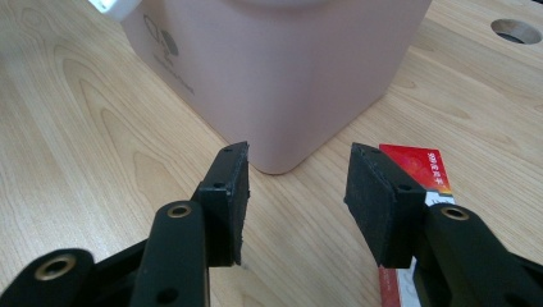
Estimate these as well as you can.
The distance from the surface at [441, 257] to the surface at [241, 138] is 13.6 cm.
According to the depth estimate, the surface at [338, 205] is 18.4 cm from the camera.
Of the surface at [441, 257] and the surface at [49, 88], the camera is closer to the surface at [441, 257].
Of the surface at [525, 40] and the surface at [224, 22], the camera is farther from the surface at [525, 40].
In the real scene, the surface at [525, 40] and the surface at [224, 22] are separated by 38.0 cm, point to point.
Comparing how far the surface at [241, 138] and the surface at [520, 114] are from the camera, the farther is the surface at [520, 114].
